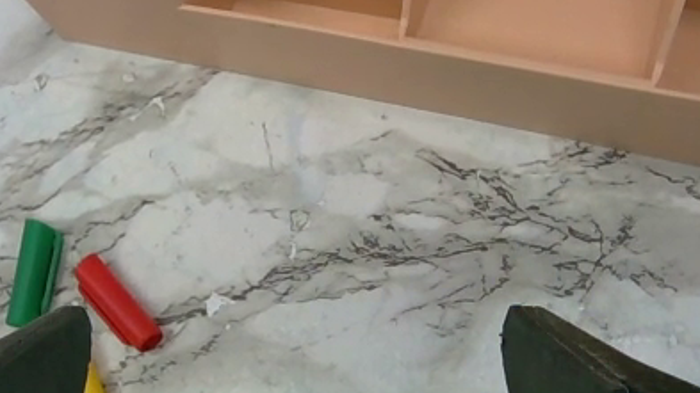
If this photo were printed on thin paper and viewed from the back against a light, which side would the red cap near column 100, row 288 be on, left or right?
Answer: Right
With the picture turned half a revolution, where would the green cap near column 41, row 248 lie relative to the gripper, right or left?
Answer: Right
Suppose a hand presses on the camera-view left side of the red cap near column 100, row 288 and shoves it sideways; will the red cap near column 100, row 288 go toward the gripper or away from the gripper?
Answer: Toward the gripper
